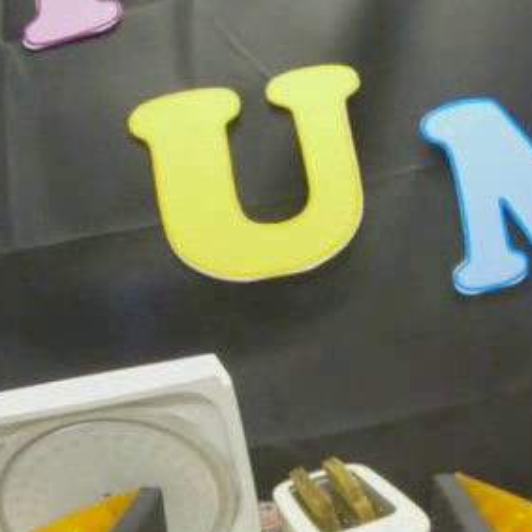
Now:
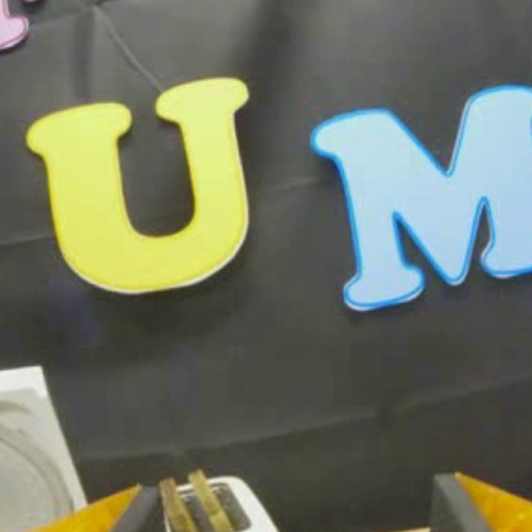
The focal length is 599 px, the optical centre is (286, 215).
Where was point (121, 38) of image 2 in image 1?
[222, 24]
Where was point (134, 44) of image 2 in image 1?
[237, 30]
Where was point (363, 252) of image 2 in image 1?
[472, 238]
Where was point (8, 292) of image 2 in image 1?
[97, 284]
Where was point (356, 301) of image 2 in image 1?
[465, 286]
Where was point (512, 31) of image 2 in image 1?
out of view
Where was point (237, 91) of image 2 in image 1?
[349, 77]
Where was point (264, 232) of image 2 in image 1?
[374, 218]
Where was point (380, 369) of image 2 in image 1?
[487, 352]
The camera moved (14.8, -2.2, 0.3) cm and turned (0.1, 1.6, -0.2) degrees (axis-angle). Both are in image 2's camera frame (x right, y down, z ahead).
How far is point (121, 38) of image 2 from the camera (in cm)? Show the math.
In image 1: (222, 24)
Lens distortion: too large to triangulate
Estimated depth ≈ 95.8 cm
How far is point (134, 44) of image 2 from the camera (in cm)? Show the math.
In image 1: (237, 30)
Lens distortion: too large to triangulate
Estimated depth ≈ 95.6 cm
